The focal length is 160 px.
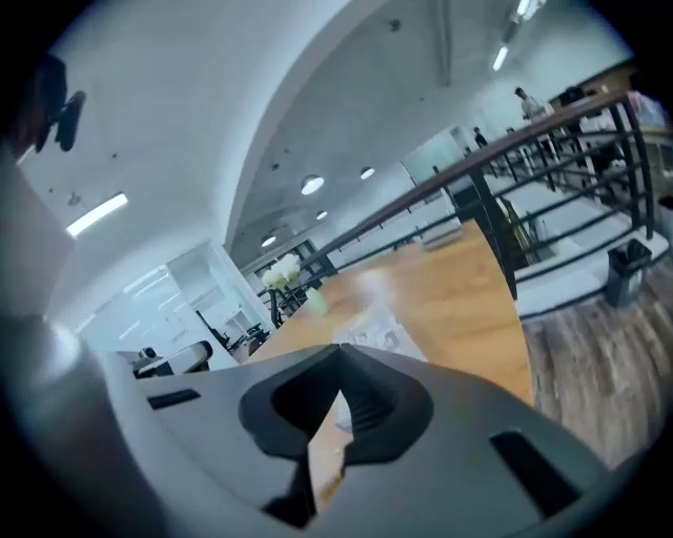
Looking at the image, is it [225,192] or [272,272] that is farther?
[225,192]

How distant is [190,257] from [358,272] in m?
3.308

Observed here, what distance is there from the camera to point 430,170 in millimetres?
4225

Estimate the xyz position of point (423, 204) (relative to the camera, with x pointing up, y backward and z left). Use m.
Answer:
(2.331, -5.178, -3.040)

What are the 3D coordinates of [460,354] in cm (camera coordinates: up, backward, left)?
(-14.1, -20.4, -19.6)

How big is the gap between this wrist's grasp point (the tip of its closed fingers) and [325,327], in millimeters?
493

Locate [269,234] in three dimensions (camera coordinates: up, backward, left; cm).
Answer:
(113.4, -505.9, 234.7)

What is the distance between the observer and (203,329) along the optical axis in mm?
2054

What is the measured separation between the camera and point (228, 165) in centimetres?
139.6

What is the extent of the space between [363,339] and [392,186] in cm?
584.4

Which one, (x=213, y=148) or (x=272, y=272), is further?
(x=213, y=148)

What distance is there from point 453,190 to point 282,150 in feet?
15.409

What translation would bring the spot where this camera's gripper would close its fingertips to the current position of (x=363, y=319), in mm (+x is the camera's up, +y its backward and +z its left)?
(-80, -291, -68)

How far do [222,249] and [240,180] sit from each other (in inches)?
65.04

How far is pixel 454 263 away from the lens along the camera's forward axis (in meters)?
0.415

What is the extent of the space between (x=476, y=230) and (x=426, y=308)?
1.285 ft

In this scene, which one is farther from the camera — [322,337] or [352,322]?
[322,337]

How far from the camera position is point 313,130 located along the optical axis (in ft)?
8.478

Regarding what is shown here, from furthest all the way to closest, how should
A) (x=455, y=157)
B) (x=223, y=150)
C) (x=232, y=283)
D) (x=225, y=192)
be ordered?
(x=455, y=157), (x=232, y=283), (x=225, y=192), (x=223, y=150)

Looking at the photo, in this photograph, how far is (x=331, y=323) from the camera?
1.866ft

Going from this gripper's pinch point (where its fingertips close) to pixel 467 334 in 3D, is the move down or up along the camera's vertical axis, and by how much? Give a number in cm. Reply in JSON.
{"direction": "down", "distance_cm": 6.3}

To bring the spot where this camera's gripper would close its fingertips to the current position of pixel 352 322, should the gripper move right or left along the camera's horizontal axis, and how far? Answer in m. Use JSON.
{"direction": "right", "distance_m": 0.043}

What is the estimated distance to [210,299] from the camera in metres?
3.680

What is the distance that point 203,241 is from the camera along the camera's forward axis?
232.6 cm

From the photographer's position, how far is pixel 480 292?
273mm

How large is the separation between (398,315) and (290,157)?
380.7cm

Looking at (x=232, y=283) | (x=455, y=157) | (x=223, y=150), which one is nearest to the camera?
(x=223, y=150)
